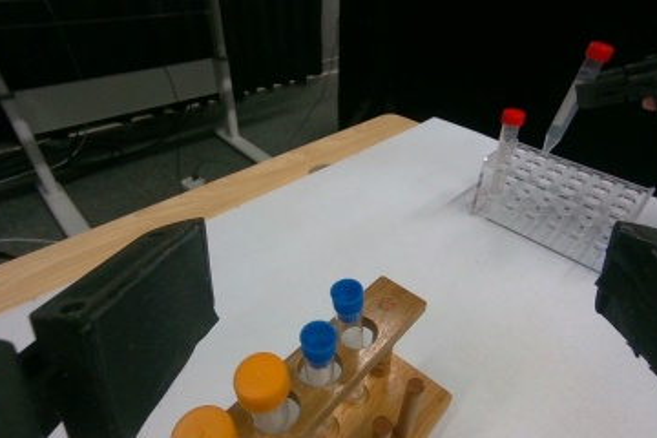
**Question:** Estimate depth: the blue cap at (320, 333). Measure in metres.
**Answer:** 0.176 metres

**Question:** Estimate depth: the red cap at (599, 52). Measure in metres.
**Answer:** 0.356 metres

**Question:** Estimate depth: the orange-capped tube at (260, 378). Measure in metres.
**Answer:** 0.154 metres

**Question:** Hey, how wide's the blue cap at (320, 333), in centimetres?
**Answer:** 1.5 centimetres

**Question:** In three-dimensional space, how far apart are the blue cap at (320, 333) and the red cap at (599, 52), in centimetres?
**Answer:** 35.6 centimetres

